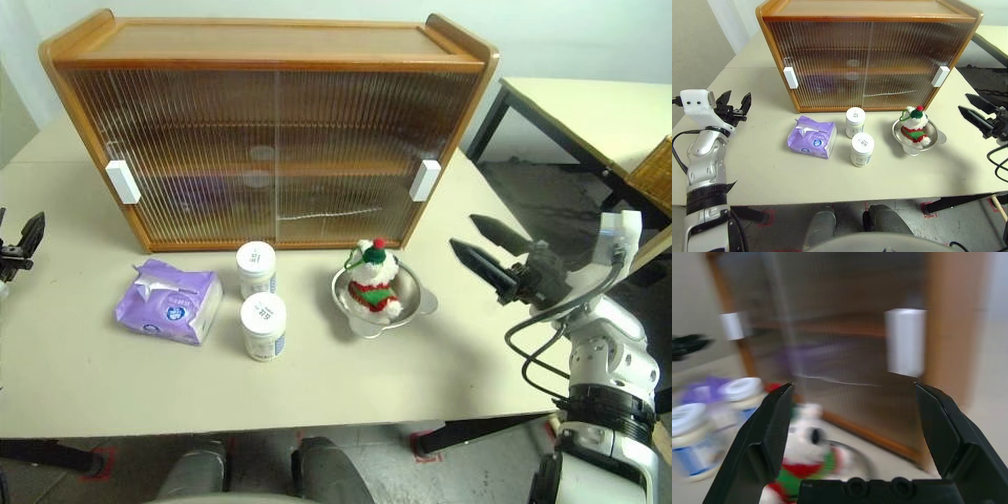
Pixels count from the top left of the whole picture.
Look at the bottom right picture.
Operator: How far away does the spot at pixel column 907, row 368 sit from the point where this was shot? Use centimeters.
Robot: About 18.8 centimeters.
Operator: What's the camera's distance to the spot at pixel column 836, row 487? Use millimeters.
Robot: About 62 millimeters.
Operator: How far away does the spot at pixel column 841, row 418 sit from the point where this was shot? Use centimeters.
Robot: About 29.5 centimeters.
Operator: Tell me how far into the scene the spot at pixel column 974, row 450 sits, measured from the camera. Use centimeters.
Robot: About 6.5 centimeters.
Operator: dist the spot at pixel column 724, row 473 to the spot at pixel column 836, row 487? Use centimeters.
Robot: About 3.3 centimeters.
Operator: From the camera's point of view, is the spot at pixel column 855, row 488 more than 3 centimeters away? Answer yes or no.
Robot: Yes.
